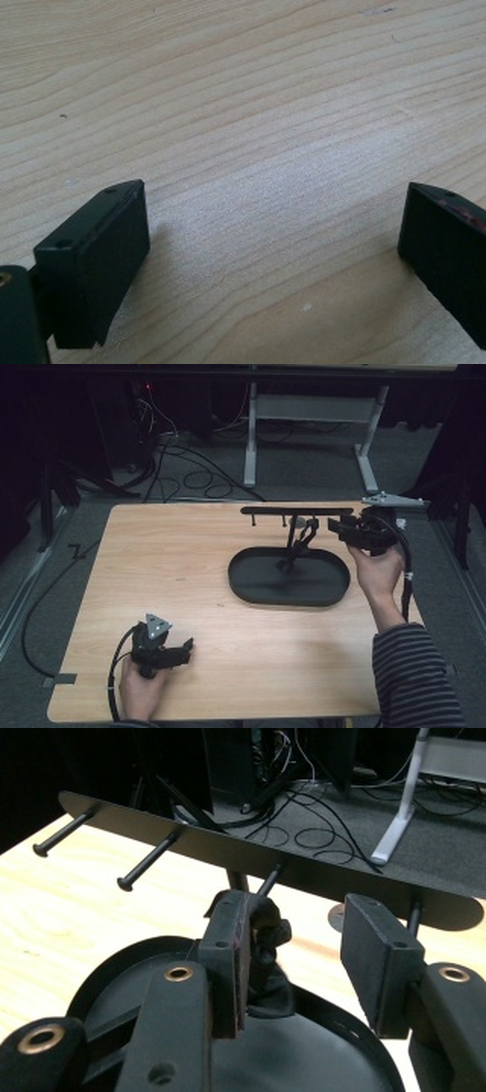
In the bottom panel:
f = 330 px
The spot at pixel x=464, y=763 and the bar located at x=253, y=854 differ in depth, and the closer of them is the bar located at x=253, y=854.
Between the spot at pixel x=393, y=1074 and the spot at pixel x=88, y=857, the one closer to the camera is the spot at pixel x=393, y=1074.
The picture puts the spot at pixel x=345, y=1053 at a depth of 27 cm.
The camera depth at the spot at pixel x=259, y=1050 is 28 cm.
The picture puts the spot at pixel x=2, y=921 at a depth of 45 cm.
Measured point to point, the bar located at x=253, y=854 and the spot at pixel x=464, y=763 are 148 cm apart.
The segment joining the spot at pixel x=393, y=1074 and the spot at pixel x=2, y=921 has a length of 49 cm.
